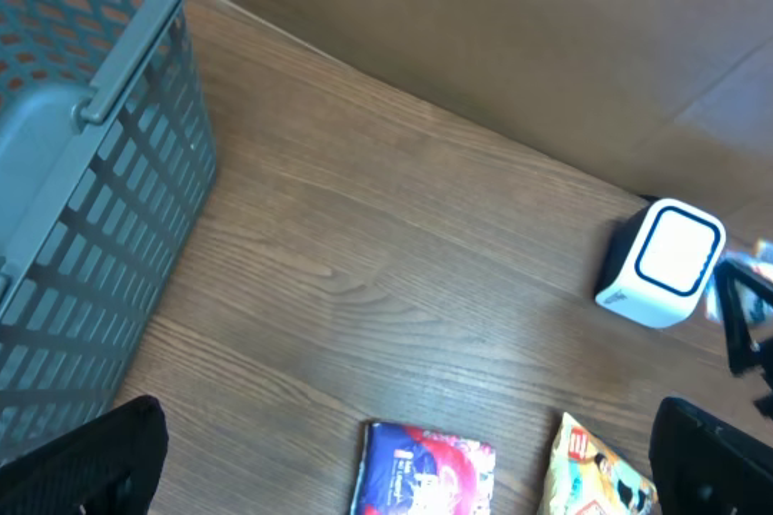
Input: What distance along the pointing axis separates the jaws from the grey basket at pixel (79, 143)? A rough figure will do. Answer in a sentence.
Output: The remaining forward travel before the fingers are even with the grey basket at pixel (79, 143) is 7 in.
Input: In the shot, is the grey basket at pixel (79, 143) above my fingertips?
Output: Yes.
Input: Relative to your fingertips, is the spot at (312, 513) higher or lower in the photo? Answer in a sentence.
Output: In the photo, the spot at (312, 513) appears lower than the fingertips.
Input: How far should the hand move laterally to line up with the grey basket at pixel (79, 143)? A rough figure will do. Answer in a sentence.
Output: The off-center distance of the grey basket at pixel (79, 143) from the gripper centerline is 7 in to the left.
